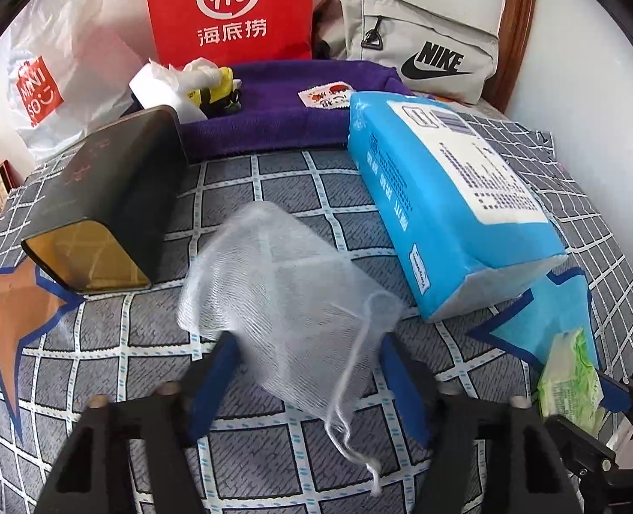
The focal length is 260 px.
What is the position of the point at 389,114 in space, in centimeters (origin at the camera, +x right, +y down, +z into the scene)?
(4.5, -8.9, 14.2)

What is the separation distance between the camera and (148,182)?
122mm

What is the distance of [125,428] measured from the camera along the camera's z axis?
1.97 inches

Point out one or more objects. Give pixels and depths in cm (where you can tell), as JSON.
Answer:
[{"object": "drawstring", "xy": [356, 349], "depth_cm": 11.5}, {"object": "purple cloth", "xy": [292, 109]}, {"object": "mesh bag", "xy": [287, 297]}, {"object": "black box", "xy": [112, 198], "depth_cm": 9.1}, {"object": "orange star", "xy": [17, 314]}, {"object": "Nike pouch", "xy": [420, 44]}]

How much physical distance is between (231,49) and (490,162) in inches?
13.93

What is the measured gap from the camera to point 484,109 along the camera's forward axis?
0.372m

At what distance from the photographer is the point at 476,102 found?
0.378 m

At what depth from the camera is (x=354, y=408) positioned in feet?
0.327

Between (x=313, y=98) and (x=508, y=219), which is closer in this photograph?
(x=508, y=219)

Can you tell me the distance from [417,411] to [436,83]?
0.459 m

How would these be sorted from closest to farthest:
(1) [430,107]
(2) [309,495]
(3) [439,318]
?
1. (2) [309,495]
2. (3) [439,318]
3. (1) [430,107]

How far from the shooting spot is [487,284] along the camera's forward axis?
0.094 meters

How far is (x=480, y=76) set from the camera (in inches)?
12.68

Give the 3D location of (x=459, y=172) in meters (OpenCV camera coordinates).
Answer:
(0.070, -0.042, 0.111)

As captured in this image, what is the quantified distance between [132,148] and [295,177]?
0.114m

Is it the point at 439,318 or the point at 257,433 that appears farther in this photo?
the point at 439,318

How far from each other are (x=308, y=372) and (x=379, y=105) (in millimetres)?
163

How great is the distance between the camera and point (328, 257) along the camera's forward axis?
0.477 feet
